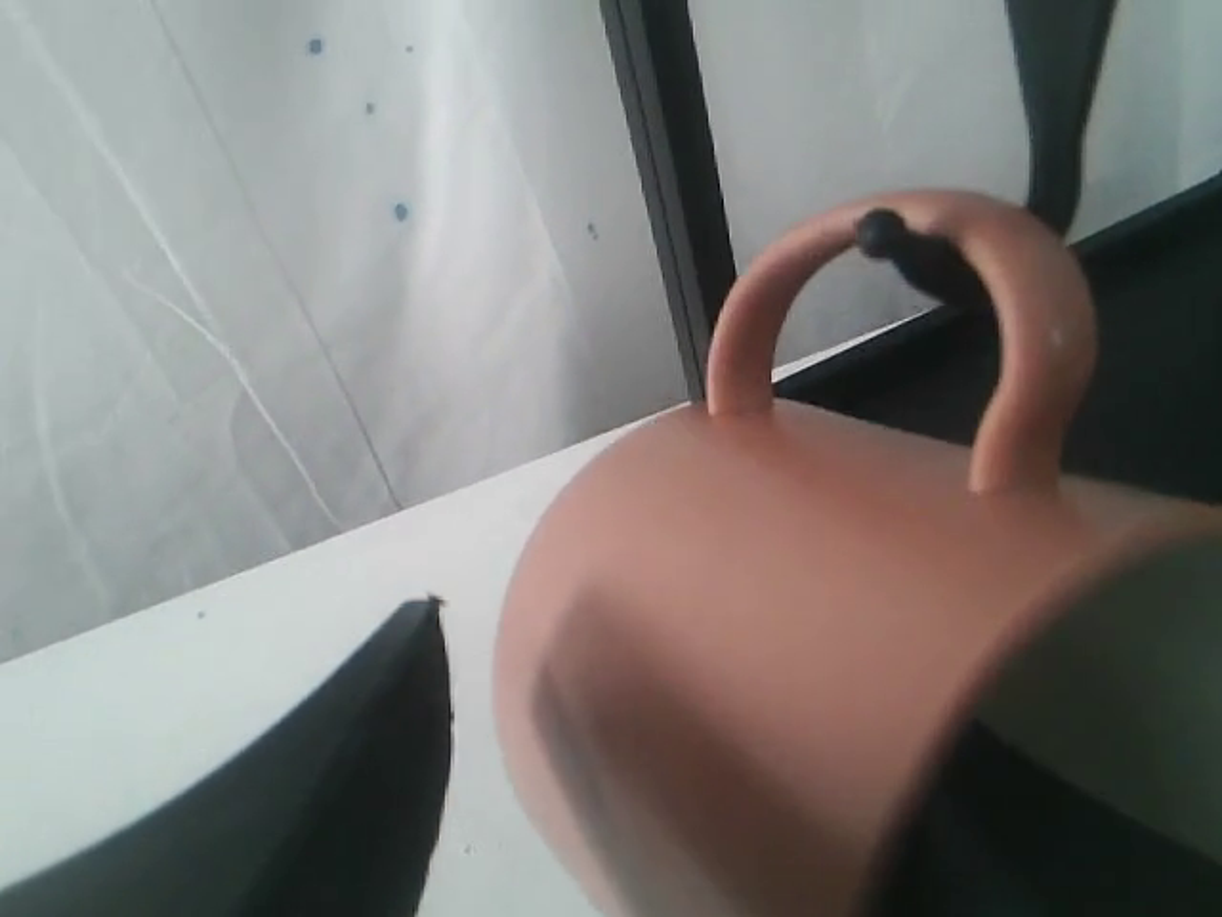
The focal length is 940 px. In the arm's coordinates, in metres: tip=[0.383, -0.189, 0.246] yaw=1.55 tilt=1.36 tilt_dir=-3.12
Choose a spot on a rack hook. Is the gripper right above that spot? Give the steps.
Rack hook: pixel (881, 234)
Going straight down, the gripper lands at: (621, 666)
Error right in the picture ≈ 0.037 m
Error up in the picture ≈ 0.014 m
Picture right, in the arm's axes = (cos(yaw), sin(yaw)) = (cos(1.55), sin(1.55)) = (0.021, 1.000)
Picture up, in the arm's axes = (-sin(yaw), cos(yaw)) = (-1.000, 0.021)
Move = error right × picture right + error up × picture up = 0.037 × (0.021, 1.000) + 0.014 × (-1.000, 0.021) = (-0.013, 0.037) m
Target = tip + move = (0.383, -0.189) + (-0.013, 0.037) = (0.370, -0.152) m
Length of the move = √((-0.013)² + 0.037²) = 0.039 m
Lined up (within 0.02 m)? 0.039 ≥ 0.02, so no
